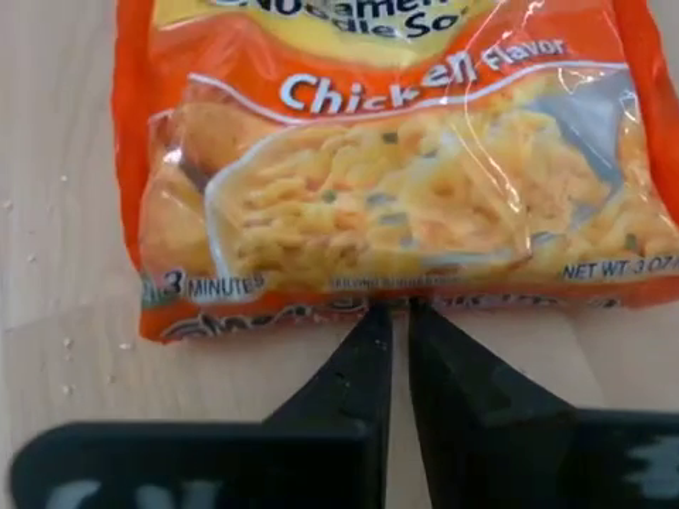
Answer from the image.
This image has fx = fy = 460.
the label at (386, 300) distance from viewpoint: 4.1 inches.
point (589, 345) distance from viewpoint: 4.4 inches.
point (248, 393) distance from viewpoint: 4.4 inches.
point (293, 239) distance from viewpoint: 3.6 inches.
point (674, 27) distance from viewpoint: 5.6 inches.
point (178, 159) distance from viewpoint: 3.8 inches.
